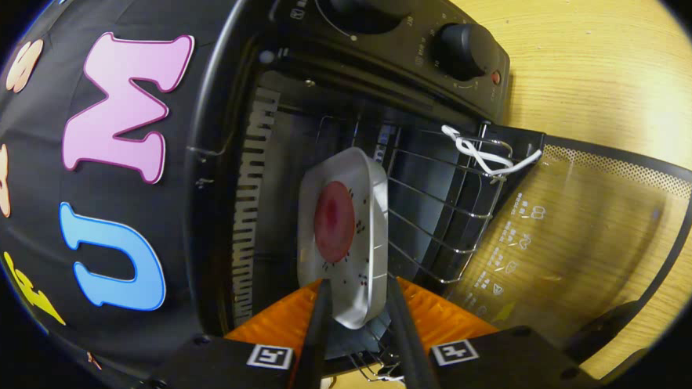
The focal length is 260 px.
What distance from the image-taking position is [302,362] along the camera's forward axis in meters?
0.068

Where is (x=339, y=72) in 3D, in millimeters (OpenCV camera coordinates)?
(-3, -56, 92)

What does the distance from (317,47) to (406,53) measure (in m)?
0.042

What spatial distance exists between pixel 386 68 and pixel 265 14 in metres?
0.058

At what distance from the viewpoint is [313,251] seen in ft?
0.795

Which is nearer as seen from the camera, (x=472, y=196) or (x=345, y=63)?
(x=345, y=63)

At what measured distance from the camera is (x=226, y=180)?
0.090 meters

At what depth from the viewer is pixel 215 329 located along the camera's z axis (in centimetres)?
11.2

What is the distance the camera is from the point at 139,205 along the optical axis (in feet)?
1.457

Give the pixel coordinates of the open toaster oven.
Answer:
(353, 121)

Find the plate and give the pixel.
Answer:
[346,230]

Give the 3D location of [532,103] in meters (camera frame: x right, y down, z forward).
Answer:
(0.143, -0.078, 0.147)

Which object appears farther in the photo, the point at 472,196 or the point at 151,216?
the point at 151,216

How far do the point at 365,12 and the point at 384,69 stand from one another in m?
0.031

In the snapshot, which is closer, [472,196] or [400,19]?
[400,19]

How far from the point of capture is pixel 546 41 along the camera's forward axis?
12.0 centimetres

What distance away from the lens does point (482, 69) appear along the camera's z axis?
0.104m

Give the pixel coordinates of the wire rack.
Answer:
(431, 207)

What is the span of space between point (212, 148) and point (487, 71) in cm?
13.8

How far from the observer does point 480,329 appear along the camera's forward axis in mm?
78
